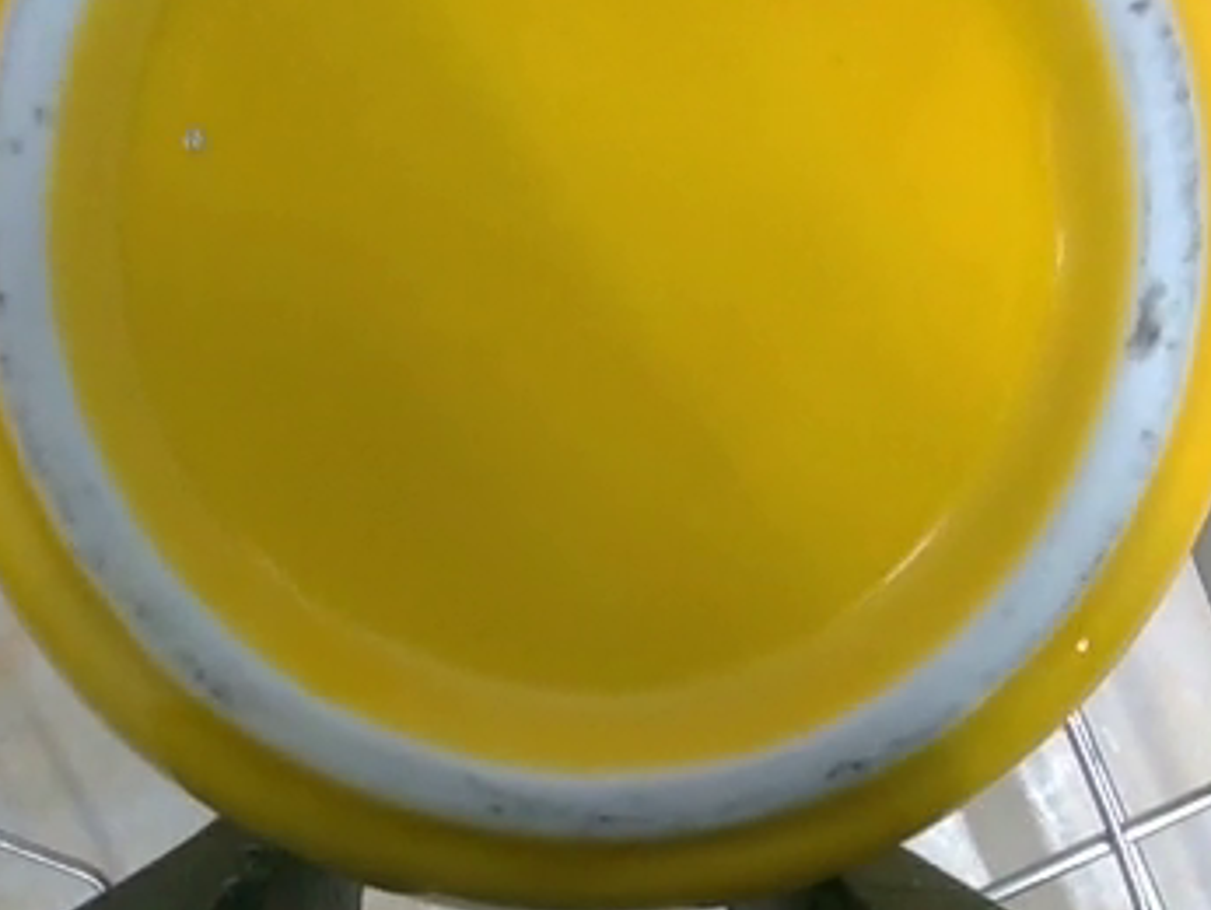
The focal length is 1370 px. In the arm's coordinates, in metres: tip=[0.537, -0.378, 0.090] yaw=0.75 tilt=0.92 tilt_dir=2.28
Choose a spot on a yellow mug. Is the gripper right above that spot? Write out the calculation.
Yellow mug: at (593, 271)
Spot straight below the gripper: (548, 762)
Error right in the picture ≈ 0.000 m
Error up in the picture ≈ 0.037 m
Picture right, in the arm's axes = (cos(yaw), sin(yaw)) = (cos(0.75), sin(0.75)) = (0.732, 0.682)
Picture up, in the arm's axes = (-sin(yaw), cos(yaw)) = (-0.682, 0.732)
Move = error right × picture right + error up × picture up = 0.000 × (0.732, 0.682) + 0.037 × (-0.682, 0.732) = (-0.025, 0.027) m
New position = tip + move = (0.537, -0.378) + (-0.025, 0.027) = (0.512, -0.351) m
Distance to move = √((-0.025)² + 0.027²) = 0.037 m
Lined up (within 0.02 m)? 0.037 ≥ 0.02, so no
